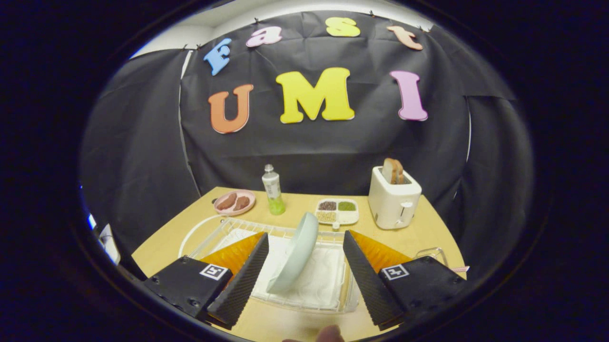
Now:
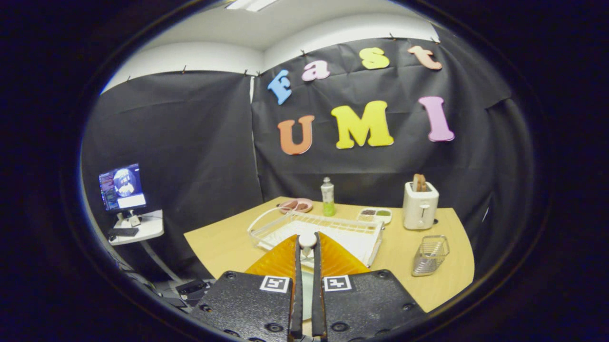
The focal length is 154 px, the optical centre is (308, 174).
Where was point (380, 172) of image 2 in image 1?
[336, 152]
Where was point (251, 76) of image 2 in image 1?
[189, 50]
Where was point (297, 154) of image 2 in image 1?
[231, 132]
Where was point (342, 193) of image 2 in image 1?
[289, 179]
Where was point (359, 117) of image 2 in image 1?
[313, 84]
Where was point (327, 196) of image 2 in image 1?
[271, 191]
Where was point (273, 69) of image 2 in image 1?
[215, 39]
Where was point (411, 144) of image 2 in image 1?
[377, 120]
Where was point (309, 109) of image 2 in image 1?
[248, 77]
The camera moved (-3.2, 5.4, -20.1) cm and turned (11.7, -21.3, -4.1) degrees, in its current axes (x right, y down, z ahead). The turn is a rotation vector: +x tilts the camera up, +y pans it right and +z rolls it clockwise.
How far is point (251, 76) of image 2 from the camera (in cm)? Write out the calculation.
In image 1: (189, 50)
Lens distortion: too large to triangulate
Depth ≈ 109.6 cm
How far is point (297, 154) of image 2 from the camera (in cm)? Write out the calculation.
In image 1: (231, 132)
Lens distortion: too large to triangulate
Depth ≈ 107.7 cm
